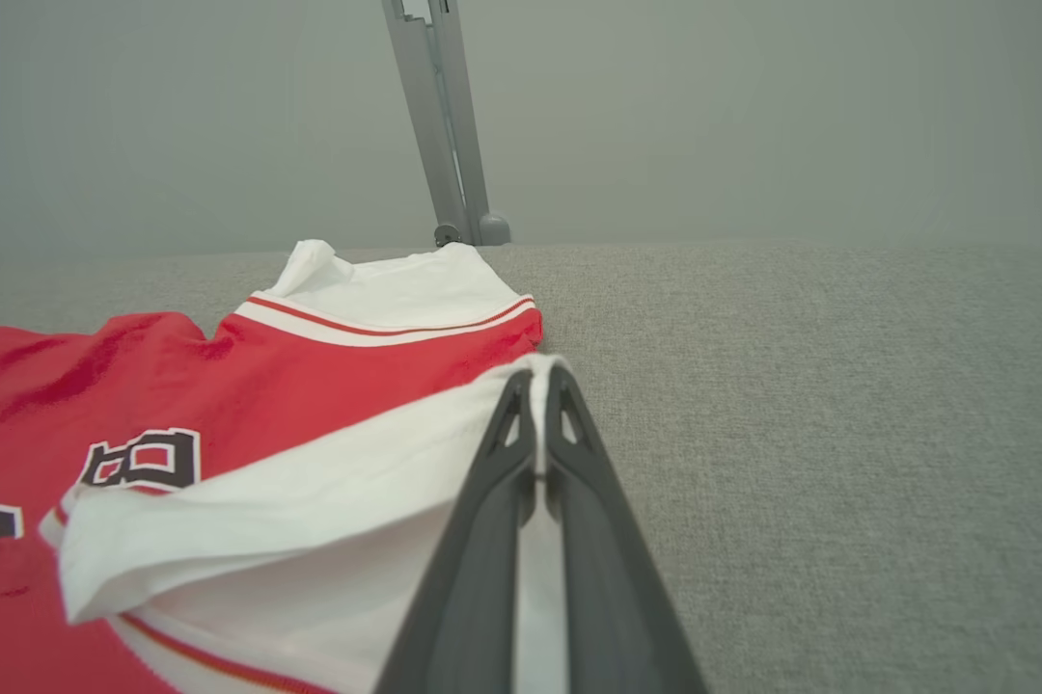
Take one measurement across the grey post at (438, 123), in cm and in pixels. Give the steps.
True size ≈ 7.6 cm
Endpoints: (412, 129), (474, 115)
Apparent size = √((474 − 412)² + (129 − 115)²) = 64 px
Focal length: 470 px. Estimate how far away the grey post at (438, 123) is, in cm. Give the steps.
Depth = focal length × true size ÷ apparent size = 470 × 7.6 ÷ 64 = 55.8 cm
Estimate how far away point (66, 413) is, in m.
0.218
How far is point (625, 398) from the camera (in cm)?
20.1
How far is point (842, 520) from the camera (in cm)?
15.4
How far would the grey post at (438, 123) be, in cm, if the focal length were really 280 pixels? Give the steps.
Depth = focal length × true size ÷ apparent size = 280 × 7.6 ÷ 64 = 33.2 cm
